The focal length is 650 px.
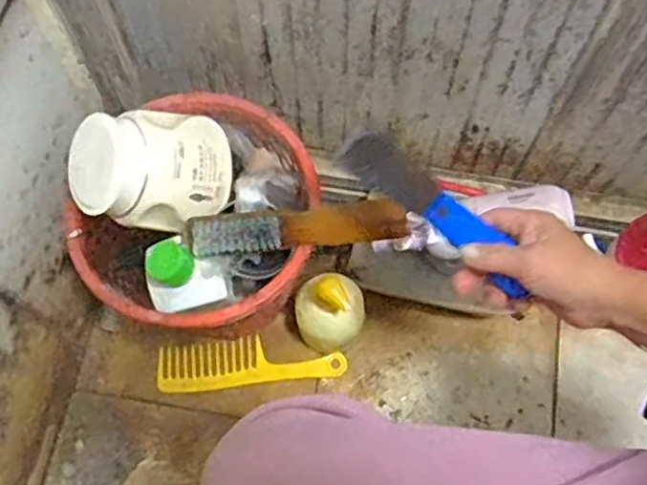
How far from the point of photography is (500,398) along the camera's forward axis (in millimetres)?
826

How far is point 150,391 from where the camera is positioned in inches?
33.09

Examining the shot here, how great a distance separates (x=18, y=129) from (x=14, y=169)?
39 millimetres

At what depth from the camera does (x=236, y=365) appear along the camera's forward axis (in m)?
0.848

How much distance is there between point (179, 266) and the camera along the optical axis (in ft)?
2.094

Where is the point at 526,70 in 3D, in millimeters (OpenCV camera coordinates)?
(208, -177, 661)

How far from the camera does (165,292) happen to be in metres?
0.661

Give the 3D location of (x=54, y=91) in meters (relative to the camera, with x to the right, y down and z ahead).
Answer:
(-0.279, -0.158, 0.687)

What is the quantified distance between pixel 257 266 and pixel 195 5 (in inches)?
10.70

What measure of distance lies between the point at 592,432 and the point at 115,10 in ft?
2.440

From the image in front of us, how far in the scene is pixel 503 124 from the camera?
75.1 cm

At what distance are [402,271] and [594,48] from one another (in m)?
0.349

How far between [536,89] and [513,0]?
0.126 metres

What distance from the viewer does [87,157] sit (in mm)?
620

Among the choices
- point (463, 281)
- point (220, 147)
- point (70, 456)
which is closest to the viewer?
point (463, 281)

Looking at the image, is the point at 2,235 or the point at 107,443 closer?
the point at 2,235

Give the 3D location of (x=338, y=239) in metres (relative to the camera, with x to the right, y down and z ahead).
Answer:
(0.015, -0.003, 0.627)

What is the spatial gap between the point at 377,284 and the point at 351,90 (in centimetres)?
25.1

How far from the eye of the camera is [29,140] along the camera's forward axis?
659mm

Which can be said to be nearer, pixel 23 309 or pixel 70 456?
pixel 23 309

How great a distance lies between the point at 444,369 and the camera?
83.9 cm

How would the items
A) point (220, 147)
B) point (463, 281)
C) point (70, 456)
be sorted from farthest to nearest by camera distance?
point (70, 456)
point (220, 147)
point (463, 281)

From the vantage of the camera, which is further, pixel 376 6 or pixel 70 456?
pixel 70 456
